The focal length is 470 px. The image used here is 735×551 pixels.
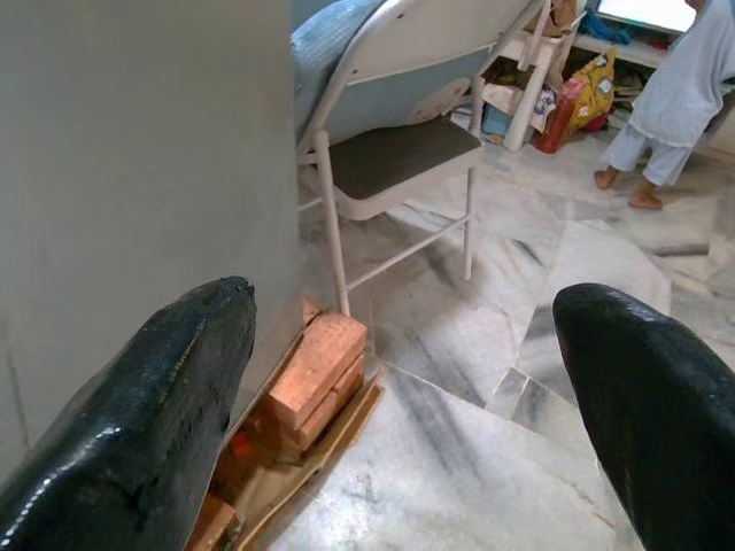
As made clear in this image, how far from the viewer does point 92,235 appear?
318mm

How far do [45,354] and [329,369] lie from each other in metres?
0.486

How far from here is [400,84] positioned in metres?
0.750

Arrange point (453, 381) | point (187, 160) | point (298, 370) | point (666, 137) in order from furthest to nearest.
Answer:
point (666, 137) > point (453, 381) > point (298, 370) > point (187, 160)

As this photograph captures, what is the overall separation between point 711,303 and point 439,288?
735 mm

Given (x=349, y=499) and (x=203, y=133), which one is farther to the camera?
(x=349, y=499)

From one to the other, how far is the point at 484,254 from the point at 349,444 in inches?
26.01

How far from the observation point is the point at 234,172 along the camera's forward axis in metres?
0.447

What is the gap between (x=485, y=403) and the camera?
956 mm

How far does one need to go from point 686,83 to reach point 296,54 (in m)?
1.177

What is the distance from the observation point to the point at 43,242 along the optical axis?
28.6cm

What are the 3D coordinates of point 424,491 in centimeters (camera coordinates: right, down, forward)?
(10.0, 39.1, 82.6)

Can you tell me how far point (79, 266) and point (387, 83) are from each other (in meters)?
0.541

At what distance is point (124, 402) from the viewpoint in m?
0.058

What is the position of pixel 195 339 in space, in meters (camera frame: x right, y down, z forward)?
(-0.026, 0.010, 0.070)

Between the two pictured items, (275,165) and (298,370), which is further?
(298,370)

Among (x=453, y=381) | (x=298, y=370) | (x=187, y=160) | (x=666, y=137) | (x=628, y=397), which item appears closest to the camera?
(x=628, y=397)

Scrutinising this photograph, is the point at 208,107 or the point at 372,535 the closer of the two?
the point at 208,107

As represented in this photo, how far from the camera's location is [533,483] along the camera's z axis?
2.789 ft

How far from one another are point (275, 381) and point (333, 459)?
0.221 metres

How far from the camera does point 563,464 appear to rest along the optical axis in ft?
2.890

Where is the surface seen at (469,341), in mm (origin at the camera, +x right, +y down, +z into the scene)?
(231, 160, 1064)

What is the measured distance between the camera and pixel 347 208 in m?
0.791
